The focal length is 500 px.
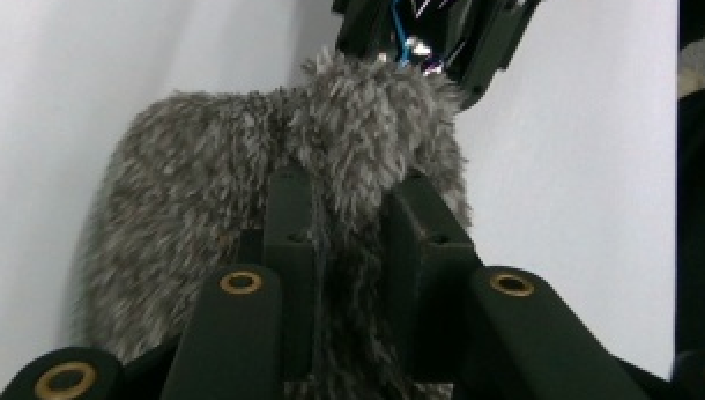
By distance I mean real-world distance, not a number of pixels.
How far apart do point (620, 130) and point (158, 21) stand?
0.203 m

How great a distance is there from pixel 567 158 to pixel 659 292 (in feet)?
0.212

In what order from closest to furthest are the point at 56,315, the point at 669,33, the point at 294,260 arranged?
the point at 294,260, the point at 56,315, the point at 669,33

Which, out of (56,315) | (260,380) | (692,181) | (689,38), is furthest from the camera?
(689,38)

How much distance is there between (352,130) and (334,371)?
4.3 centimetres

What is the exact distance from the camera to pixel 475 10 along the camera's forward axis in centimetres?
16.4

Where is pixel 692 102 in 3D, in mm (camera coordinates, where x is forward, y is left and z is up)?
(368, -234, 68)

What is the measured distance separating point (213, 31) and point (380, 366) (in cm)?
15.6

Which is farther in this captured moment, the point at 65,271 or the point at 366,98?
the point at 65,271

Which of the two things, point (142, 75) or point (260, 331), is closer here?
point (260, 331)

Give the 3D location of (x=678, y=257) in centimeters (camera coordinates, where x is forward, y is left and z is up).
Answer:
(30.4, -18.2, -3.2)

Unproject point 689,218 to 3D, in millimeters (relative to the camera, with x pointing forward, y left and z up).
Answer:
(313, -195, -10)

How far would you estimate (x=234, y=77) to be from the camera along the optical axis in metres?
0.194

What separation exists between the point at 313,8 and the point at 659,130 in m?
0.163

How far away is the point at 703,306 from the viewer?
0.296 meters

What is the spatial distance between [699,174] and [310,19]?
0.265 meters

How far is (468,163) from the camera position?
0.210 meters

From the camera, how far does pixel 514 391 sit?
5.9cm

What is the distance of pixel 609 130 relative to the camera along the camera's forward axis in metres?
0.229

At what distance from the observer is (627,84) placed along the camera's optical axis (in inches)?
9.31

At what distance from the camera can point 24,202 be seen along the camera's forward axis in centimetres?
16.6

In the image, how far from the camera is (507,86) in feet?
0.727

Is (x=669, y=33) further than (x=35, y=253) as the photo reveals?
Yes
